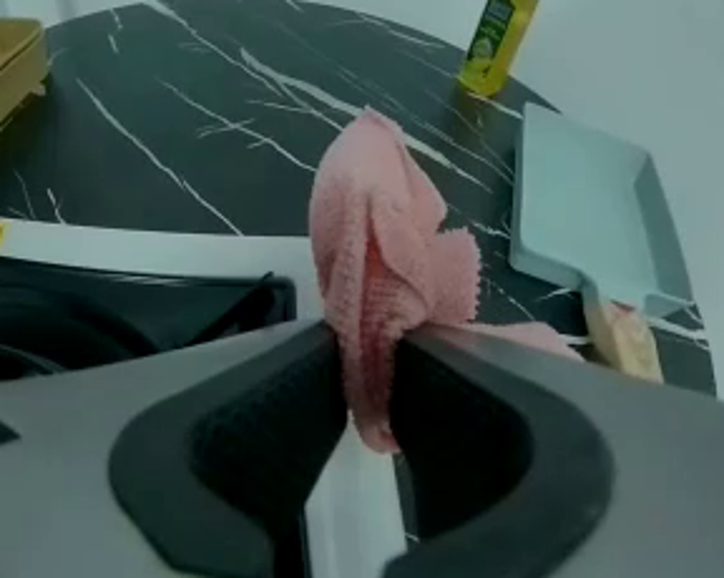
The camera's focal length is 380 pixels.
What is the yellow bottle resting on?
The yellow bottle is on the dark tabletop with white veining.

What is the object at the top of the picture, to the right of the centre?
A yellow bottle

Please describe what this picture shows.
A gripper holds a pink cloth above a dark, white-veined table on which a yellow bottle, a pale blue-grey tray-like object and a black object with a white border are placed.

How far does the cloth at pixel (380, 232) lie from the point of view of this shot (cm)? Just the number.
10.4

How much distance separates the camera from point (222, 154) (cm)? Just the number.
29.6

Which would the camera see as farther away: point (519, 124) or point (333, 368)?
point (519, 124)

From the camera, how far is the point at pixel (46, 247) (cm)? Just the number.
15.0

